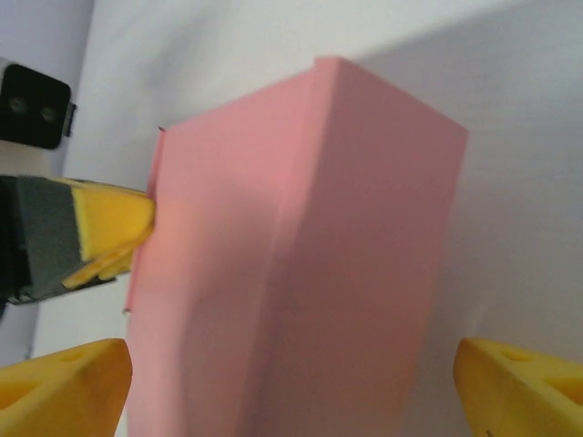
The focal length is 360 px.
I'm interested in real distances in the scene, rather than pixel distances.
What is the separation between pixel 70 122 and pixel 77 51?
0.49m

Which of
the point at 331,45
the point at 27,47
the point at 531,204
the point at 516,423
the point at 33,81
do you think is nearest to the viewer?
the point at 516,423

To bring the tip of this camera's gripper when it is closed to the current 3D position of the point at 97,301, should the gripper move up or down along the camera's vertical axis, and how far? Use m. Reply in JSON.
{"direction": "down", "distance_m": 0.051}

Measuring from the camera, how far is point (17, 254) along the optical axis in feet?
0.56

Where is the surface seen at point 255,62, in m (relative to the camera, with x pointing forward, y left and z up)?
(0.200, 0.021, 0.088)

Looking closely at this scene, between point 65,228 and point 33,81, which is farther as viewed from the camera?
point 33,81

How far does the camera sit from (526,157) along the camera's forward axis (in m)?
0.10

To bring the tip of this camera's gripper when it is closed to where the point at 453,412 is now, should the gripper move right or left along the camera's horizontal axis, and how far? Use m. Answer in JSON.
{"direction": "right", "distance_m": 0.044}

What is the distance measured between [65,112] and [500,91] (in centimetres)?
23.7

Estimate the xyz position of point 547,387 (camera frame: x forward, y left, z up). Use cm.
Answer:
(6.6, -4.8, -3.2)

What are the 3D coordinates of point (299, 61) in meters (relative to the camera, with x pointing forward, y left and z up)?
(0.171, -0.003, 0.076)

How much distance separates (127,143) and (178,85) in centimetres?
11.3

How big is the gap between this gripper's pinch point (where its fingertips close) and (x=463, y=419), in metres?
0.05

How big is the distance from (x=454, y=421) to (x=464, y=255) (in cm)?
4.7

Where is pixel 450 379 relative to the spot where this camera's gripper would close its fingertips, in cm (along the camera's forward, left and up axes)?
(0.8, -4.4, -1.1)

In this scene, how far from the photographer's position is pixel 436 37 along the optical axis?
0.12m

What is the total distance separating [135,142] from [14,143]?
0.14m

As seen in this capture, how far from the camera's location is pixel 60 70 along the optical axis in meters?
0.59

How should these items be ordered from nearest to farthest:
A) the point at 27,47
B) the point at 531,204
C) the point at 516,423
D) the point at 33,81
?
1. the point at 516,423
2. the point at 531,204
3. the point at 33,81
4. the point at 27,47

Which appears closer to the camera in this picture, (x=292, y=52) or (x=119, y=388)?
(x=119, y=388)

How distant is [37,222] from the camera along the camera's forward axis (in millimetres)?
167

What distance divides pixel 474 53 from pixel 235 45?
154mm

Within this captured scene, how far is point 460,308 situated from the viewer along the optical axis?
10.2 cm

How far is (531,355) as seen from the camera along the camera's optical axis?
79 mm

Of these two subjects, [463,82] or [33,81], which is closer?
[463,82]

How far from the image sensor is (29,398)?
63mm

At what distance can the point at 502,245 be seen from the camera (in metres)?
0.10
